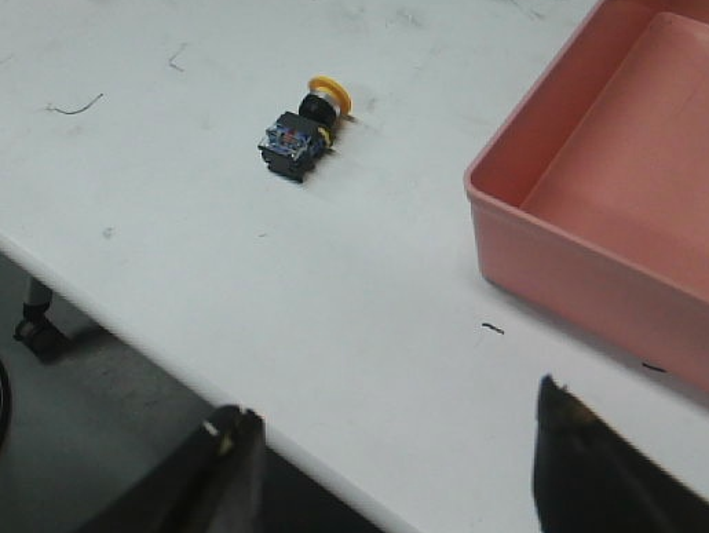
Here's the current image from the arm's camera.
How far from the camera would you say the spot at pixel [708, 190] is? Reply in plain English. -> Looks like 46.0 cm.
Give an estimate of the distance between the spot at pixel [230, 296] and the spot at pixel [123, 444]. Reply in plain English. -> roughly 87.6 cm
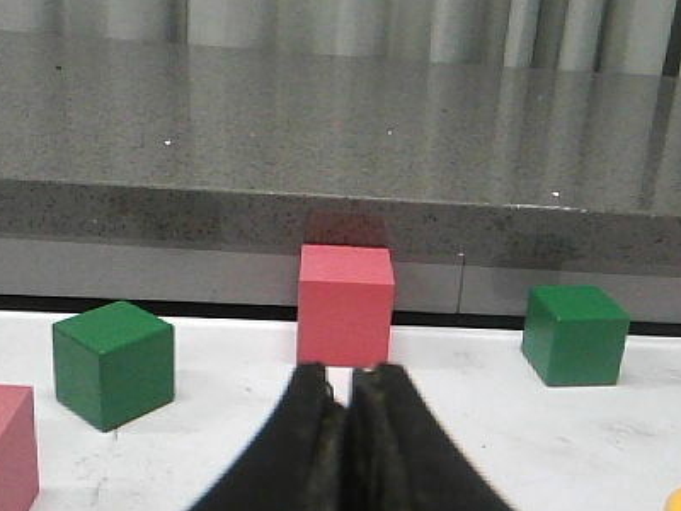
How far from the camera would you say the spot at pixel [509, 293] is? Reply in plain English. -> Looks like 60.5 cm.
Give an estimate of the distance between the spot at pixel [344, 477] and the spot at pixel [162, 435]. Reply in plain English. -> roughly 38.3 cm
